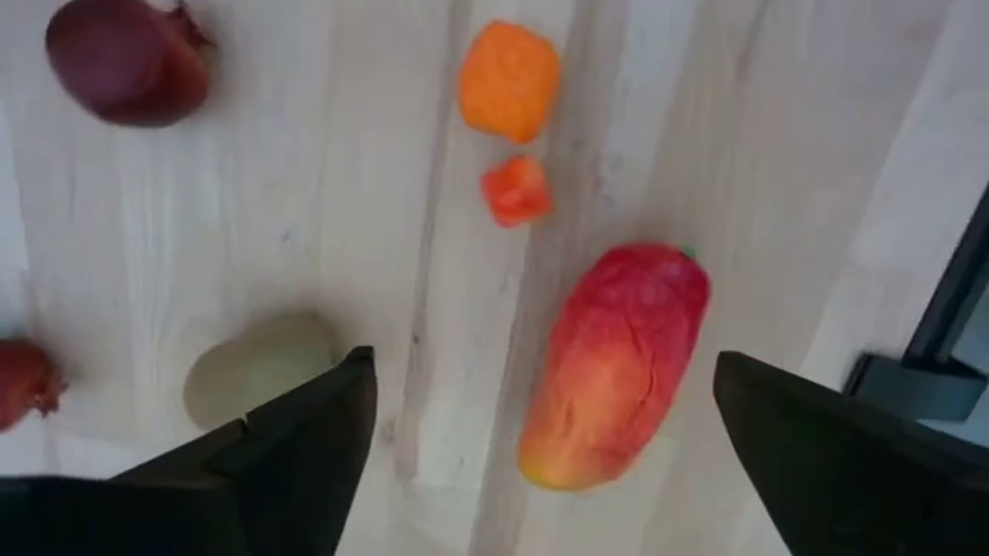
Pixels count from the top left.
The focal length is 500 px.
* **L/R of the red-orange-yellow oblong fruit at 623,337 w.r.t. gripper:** Right.
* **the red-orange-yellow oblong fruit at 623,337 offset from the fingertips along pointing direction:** 0.070 m.
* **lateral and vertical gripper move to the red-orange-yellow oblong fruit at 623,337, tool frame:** 0.036 m right, 0.026 m down.
